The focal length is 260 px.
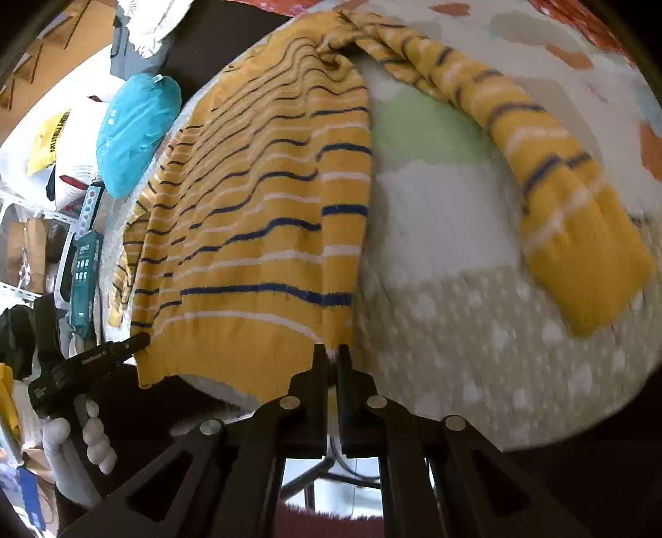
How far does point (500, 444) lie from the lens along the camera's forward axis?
9.2 cm

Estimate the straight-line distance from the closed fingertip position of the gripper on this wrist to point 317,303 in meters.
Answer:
0.029

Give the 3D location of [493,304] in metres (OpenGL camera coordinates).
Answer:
(0.085, -0.010, -0.110)

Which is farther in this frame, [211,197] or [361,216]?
[211,197]

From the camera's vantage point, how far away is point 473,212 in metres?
0.121

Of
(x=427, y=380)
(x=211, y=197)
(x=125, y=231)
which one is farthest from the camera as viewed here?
(x=125, y=231)

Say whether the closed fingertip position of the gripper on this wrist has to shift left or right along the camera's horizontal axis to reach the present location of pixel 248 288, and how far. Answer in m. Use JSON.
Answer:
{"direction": "left", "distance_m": 0.054}

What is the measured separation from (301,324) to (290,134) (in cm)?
15.3

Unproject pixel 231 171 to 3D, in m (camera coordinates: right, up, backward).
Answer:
(-0.093, 0.110, -0.219)

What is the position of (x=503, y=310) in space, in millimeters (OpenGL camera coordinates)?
(90, -13, -106)

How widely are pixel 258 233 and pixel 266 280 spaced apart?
3.7cm

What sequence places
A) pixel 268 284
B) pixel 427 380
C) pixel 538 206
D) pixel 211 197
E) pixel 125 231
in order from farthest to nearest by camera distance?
pixel 125 231 → pixel 211 197 → pixel 268 284 → pixel 427 380 → pixel 538 206

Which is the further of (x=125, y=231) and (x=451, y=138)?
(x=125, y=231)

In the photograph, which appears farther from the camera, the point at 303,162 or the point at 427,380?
the point at 303,162

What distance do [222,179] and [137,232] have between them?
0.974 ft

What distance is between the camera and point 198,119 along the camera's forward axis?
32.0cm

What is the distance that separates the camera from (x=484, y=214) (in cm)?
11.8

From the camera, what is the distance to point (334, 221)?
13.8 centimetres

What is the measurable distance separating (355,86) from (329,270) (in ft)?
0.563

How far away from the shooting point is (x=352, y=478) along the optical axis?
38.9 centimetres

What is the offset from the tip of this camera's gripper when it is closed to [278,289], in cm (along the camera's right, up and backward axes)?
(-3.0, 3.4, -2.3)

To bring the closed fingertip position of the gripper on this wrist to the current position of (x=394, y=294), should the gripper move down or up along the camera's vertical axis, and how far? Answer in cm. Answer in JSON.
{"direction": "up", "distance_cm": 3.1}

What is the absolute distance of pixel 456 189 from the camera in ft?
0.420

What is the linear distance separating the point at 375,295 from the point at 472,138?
0.124 metres

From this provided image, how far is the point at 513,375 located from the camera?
3.88 inches

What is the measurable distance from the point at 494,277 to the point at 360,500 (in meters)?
0.604

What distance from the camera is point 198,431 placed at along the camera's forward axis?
0.198 feet
